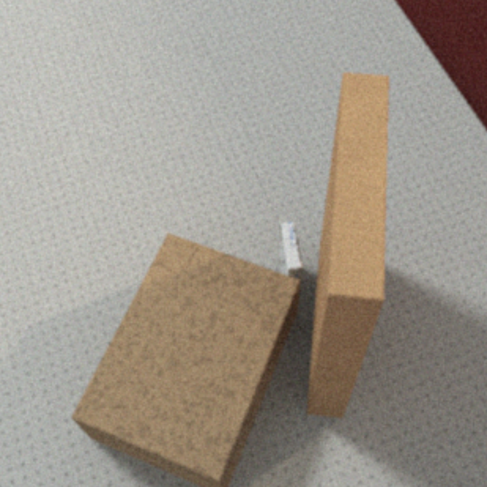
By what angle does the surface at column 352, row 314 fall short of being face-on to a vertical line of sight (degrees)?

90

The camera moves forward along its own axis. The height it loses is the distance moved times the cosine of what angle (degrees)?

27

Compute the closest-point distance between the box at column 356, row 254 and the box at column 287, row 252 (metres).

0.01

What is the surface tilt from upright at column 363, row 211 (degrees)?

90

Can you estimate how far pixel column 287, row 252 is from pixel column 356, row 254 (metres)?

0.16

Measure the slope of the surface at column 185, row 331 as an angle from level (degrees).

0

